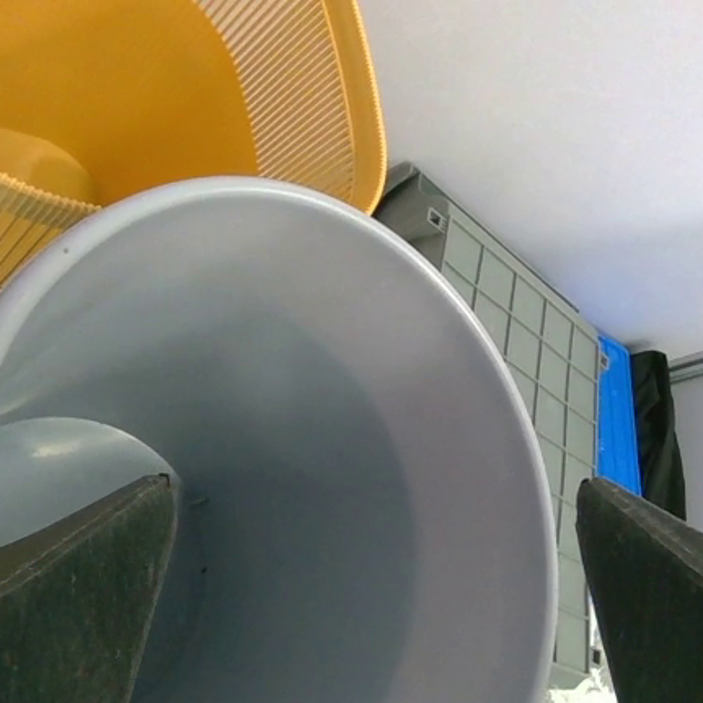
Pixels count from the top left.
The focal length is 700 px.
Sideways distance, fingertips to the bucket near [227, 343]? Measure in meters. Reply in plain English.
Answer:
Laterally, the bucket near [227, 343] lies away from the gripper tips by 0.08 m to the left.
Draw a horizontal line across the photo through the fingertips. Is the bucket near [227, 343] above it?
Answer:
Yes.
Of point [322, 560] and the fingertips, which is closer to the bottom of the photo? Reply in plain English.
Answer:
Point [322, 560] is nearer the bottom of the photo than the fingertips.
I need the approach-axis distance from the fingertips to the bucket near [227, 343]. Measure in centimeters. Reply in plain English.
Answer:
Along the tool axis, the bucket near [227, 343] sits beyond the tool tip by 17 cm.
